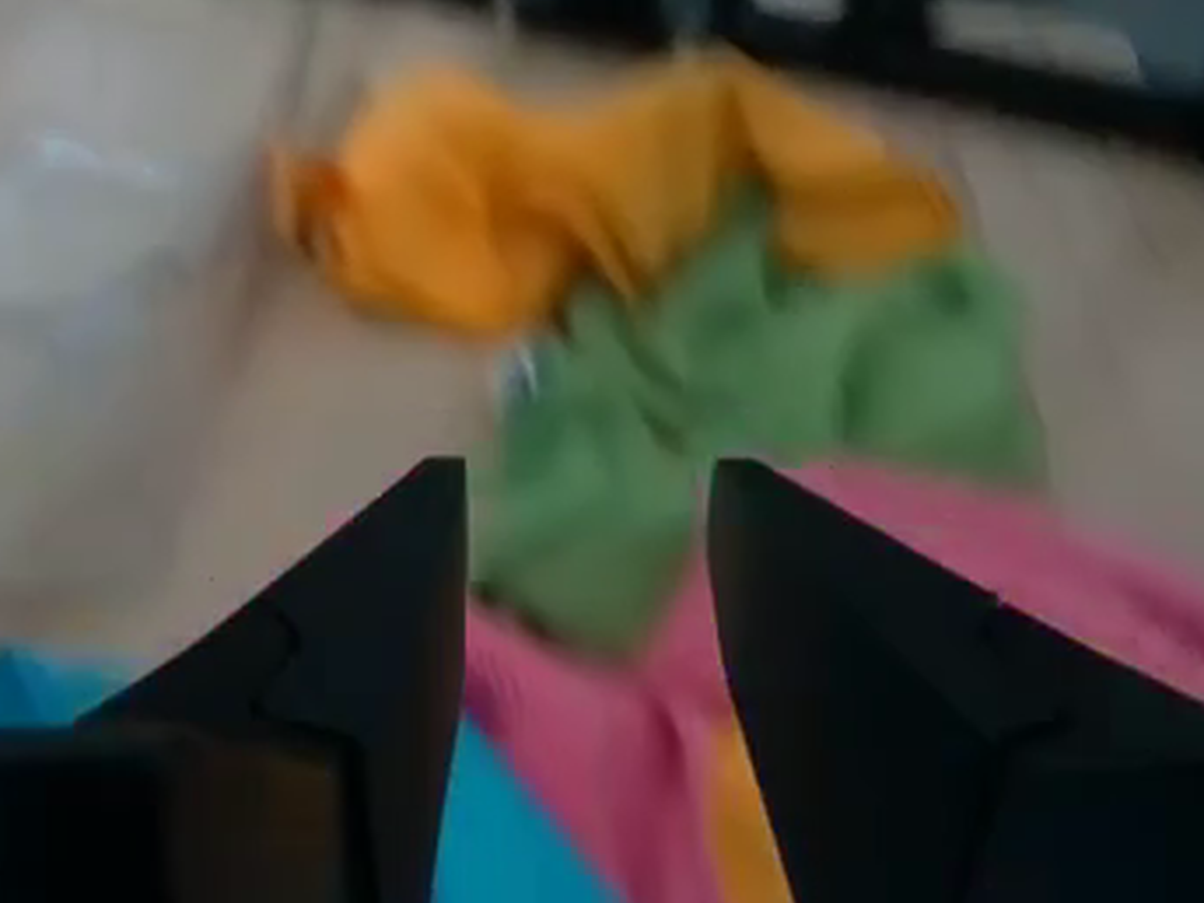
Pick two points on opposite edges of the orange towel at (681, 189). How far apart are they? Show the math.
Actual span ≈ 25.2 cm
Edges: (278, 211), (931, 176)
Span in pixels = √((931 − 278)² + (211 − 176)²) = 654 px
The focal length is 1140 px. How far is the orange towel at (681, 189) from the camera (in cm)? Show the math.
Distance from the camera = focal length × actual span / span in pixels = 1140 × 25.2 / 654 = 43.9 cm
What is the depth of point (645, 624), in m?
0.26
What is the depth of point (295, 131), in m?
0.54
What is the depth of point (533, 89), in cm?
61.4
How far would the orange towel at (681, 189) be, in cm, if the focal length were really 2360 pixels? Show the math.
Distance from the camera = focal length × actual span / span in pixels = 2360 × 25.2 / 654 = 90.9 cm
